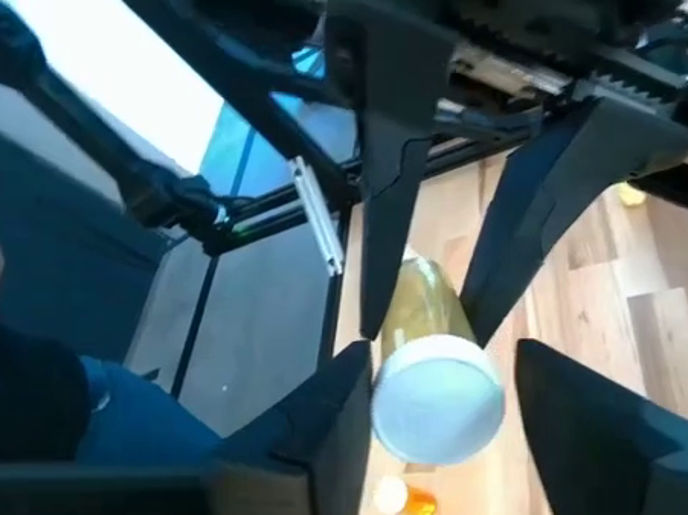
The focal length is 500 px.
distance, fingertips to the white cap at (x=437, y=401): 13 mm
